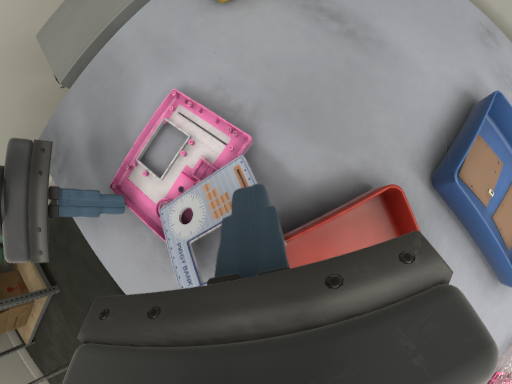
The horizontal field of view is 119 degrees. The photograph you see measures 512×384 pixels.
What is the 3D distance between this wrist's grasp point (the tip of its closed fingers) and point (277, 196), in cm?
9.5

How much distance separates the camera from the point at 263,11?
0.26 m

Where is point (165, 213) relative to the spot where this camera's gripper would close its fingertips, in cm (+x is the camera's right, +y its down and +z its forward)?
(-9.1, 1.7, 8.9)

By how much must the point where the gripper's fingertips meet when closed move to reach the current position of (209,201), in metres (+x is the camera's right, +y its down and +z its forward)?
(-0.041, 0.004, 0.071)

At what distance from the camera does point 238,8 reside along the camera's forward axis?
0.880 ft

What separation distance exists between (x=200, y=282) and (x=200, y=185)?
92 millimetres

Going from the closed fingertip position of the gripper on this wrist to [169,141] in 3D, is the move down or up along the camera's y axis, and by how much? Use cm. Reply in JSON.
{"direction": "up", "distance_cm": 6.3}

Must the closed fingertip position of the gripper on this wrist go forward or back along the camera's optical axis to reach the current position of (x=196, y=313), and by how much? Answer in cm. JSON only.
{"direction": "back", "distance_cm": 9.5}

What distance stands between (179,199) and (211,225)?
0.05 metres

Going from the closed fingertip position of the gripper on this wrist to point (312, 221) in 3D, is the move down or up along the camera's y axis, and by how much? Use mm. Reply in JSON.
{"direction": "down", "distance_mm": 23}

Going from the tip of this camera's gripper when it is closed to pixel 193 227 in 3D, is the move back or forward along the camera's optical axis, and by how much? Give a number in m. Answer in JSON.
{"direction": "forward", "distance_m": 0.069}

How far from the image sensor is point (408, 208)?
0.18 m

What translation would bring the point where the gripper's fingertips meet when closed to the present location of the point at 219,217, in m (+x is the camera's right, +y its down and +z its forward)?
(-0.030, 0.018, 0.061)

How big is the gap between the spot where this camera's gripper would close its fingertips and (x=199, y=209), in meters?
0.09

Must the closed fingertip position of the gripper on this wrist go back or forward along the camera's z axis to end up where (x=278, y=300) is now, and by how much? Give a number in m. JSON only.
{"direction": "back", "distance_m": 0.097}

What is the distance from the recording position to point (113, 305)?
0.215 ft

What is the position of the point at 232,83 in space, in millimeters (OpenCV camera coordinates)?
(-27, -124, 260)

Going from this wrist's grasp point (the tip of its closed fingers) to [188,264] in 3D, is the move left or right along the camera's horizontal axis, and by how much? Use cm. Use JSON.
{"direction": "left", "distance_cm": 5.9}

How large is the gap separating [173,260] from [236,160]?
11.3cm

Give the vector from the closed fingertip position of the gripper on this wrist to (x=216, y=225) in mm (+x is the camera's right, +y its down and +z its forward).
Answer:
(-32, 24, 60)
